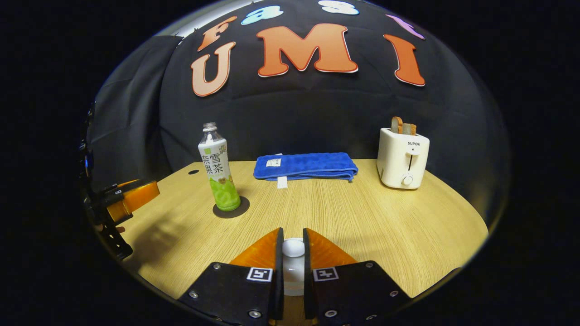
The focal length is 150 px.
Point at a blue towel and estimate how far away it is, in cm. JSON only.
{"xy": [329, 165], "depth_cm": 51.2}
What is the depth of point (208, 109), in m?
0.589
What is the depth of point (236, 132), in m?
0.646
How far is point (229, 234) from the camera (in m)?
0.240
